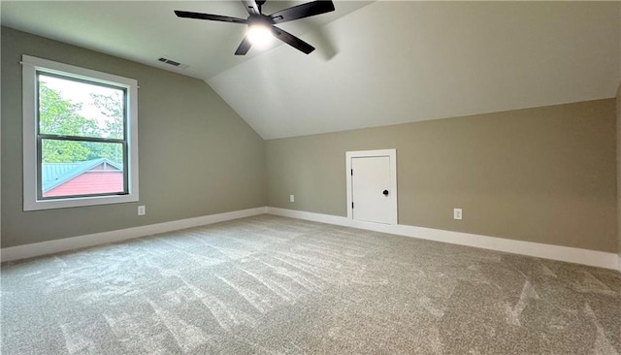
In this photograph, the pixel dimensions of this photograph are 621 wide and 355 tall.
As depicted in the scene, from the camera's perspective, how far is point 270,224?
4.11m

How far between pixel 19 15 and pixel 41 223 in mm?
2108

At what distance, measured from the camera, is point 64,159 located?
295 cm

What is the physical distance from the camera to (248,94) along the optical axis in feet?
13.4

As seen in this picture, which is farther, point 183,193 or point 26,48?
point 183,193

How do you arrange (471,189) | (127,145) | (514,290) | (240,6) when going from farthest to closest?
(127,145)
(471,189)
(240,6)
(514,290)

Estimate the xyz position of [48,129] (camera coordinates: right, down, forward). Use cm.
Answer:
(-298, -55, 284)

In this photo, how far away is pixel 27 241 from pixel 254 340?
306 centimetres

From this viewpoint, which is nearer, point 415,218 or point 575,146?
point 575,146

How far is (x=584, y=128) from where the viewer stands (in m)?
2.30

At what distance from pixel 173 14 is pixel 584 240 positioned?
14.5 ft

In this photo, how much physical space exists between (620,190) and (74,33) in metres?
5.48

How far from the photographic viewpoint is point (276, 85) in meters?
3.69

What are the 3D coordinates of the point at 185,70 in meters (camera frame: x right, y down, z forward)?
(-1.86, -1.60, 3.72)

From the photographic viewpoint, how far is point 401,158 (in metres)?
3.42

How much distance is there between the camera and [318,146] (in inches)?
170

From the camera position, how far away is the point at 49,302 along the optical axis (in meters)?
1.78

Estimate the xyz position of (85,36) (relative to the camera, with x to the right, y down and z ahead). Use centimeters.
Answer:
(-248, -156, 275)

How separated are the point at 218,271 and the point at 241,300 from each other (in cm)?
61

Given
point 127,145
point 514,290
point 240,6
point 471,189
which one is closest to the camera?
point 514,290

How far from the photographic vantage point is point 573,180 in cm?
236

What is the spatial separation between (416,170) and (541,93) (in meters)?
1.40
